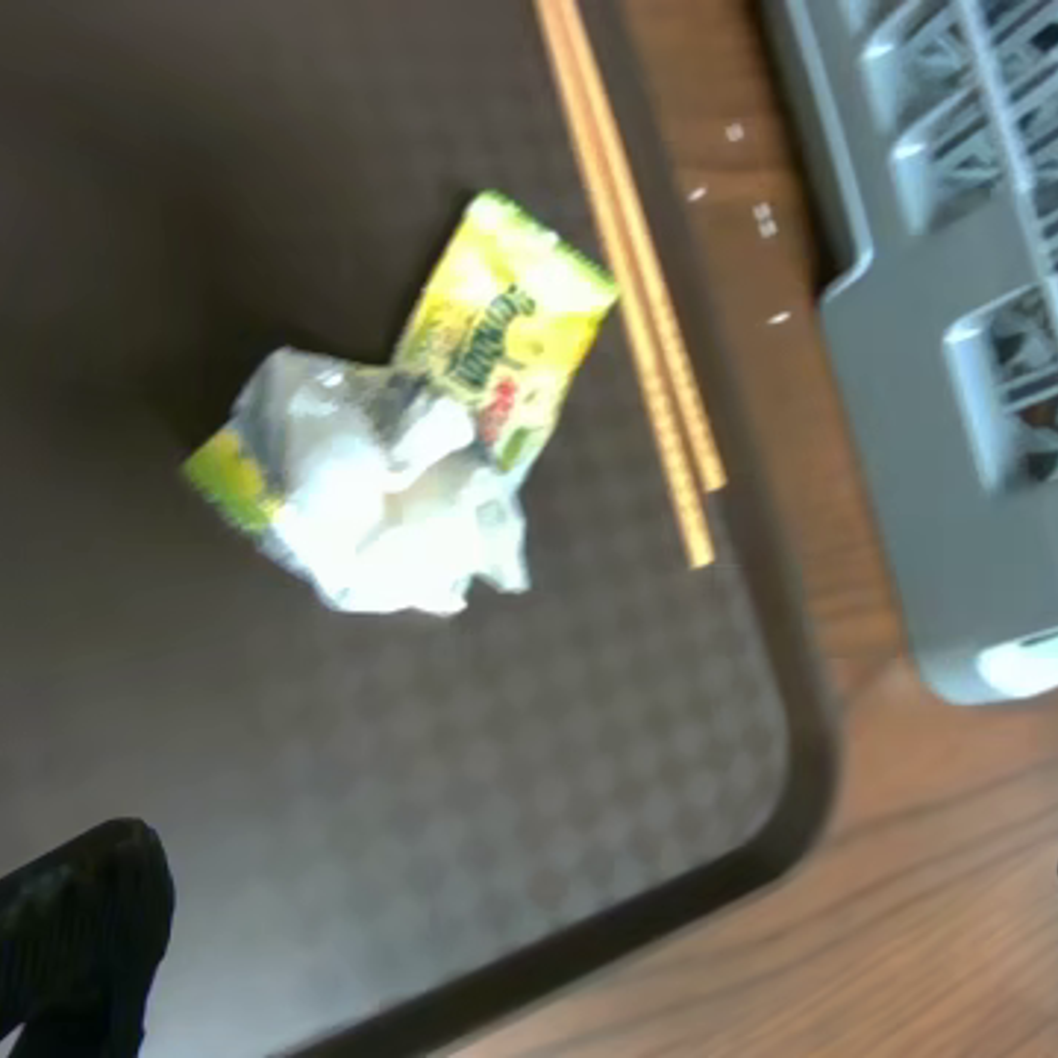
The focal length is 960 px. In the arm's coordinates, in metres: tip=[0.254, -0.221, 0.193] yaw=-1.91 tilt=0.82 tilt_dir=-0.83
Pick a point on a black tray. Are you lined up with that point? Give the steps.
Black tray: pixel (36, 204)
Going straight down, the gripper lands at: (295, 800)
Gap right in the picture ≈ -0.084 m
Gap up in the picture ≈ 0.161 m
Picture right, in the arm's axes = (cos(yaw), sin(yaw)) = (cos(-1.91), sin(-1.91)) = (-0.333, -0.943)
Picture up, in the arm's axes = (-sin(yaw), cos(yaw)) = (0.943, -0.333)
Move = gap right × picture right + gap up × picture up = -0.084 × (-0.333, -0.943) + 0.161 × (0.943, -0.333) = (0.180, 0.026) m
Goal = tip + move = (0.254, -0.221) + (0.180, 0.026) = (0.434, -0.195) m
Distance to move = √(0.180² + 0.026²) = 0.182 m
Lined up (within 0.02 m)? 0.182 ≥ 0.02, so no
